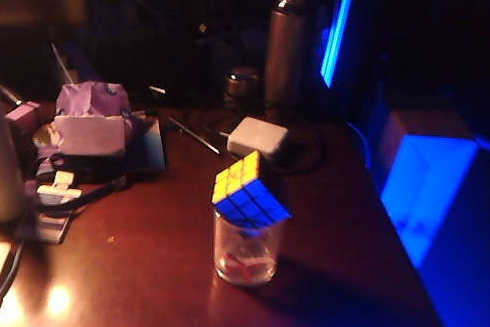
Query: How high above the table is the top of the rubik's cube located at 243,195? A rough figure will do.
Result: 15 cm.
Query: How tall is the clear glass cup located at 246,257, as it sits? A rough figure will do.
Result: 8 cm.
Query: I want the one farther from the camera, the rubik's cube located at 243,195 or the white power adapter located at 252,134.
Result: The white power adapter.
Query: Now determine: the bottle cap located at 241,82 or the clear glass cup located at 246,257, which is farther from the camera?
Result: The bottle cap.
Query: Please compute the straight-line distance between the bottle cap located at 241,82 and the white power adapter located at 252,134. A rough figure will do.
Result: 13 cm.
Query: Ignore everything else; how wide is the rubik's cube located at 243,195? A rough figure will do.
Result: 7 cm.
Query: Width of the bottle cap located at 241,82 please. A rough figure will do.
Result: 6 cm.
